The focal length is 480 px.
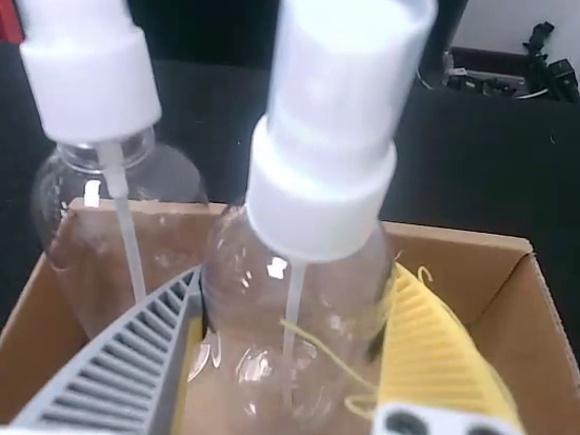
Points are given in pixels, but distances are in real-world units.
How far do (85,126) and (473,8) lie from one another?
5.289 ft

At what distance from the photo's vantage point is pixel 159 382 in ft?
0.289

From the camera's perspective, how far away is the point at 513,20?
1.455m

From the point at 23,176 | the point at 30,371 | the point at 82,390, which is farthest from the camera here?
the point at 23,176

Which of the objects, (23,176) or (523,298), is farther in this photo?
(23,176)

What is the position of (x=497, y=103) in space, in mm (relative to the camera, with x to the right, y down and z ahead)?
(135, -74, 319)

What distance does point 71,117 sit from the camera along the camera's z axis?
0.292ft

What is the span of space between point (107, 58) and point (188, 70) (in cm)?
24.8

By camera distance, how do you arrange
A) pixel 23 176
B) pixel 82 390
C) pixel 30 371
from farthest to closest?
pixel 23 176, pixel 30 371, pixel 82 390

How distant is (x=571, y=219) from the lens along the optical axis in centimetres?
25.5

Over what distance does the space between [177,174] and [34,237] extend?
0.142 meters

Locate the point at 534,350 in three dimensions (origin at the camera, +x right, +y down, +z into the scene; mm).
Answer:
(74, 40, 151)

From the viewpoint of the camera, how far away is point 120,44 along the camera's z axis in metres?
0.087

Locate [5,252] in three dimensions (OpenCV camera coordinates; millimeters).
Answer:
(-130, 16, 214)

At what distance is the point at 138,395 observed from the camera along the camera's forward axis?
85 mm

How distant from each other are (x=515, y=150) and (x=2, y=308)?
280 mm

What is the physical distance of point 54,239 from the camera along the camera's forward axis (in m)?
0.109

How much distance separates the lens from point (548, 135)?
300mm

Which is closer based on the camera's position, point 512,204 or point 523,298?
point 523,298

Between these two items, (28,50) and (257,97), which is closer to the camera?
(28,50)

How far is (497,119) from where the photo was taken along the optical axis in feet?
1.008

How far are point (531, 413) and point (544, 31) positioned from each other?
5.159 ft

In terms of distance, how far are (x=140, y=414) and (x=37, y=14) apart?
0.233 feet
